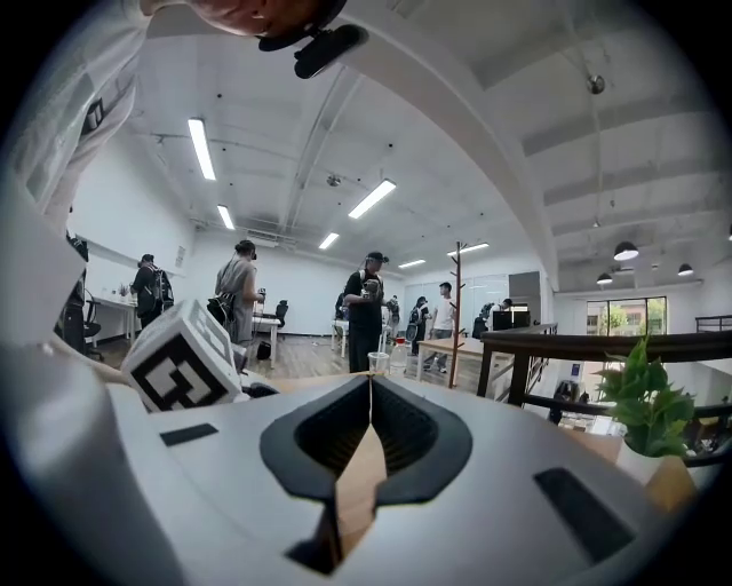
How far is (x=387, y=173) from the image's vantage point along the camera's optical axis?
9.337 feet

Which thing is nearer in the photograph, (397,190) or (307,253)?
(397,190)

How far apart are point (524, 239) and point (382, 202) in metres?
4.092

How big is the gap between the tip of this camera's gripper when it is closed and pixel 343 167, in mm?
3523

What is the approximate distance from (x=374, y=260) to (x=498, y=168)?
1428 mm

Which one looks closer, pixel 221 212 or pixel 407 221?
pixel 221 212

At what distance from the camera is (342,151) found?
2371 millimetres

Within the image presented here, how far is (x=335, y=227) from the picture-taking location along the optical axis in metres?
5.056

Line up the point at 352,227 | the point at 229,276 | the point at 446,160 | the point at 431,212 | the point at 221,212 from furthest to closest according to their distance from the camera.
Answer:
1. the point at 352,227
2. the point at 431,212
3. the point at 221,212
4. the point at 446,160
5. the point at 229,276

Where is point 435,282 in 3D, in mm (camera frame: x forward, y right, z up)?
(5760, 2269, 313)

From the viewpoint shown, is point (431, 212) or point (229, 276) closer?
point (229, 276)

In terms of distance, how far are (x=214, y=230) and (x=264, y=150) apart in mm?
3717

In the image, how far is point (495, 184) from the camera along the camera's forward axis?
3.595 ft

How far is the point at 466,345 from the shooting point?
5.472 ft

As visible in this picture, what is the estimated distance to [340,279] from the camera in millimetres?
5813

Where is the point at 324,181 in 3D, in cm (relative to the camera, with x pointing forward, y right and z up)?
(309.4, -91.3, 221.5)

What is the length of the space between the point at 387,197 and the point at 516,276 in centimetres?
397.3

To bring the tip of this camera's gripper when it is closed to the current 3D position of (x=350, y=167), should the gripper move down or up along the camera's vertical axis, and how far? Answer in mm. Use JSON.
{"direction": "up", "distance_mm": 2295}

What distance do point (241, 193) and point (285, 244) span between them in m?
2.003

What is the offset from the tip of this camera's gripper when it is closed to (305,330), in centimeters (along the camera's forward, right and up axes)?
(512.2, -200.7, -118.5)

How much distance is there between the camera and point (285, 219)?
4.109 m

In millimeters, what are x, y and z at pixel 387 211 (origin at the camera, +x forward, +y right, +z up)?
(4076, 439, 1995)

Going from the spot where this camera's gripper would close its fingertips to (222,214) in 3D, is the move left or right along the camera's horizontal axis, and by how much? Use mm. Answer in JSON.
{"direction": "left", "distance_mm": 3126}

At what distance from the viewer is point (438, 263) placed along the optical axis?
20.353ft

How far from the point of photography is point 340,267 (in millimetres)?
5831

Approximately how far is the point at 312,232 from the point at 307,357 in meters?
3.898

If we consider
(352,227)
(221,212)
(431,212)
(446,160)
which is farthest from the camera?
(352,227)
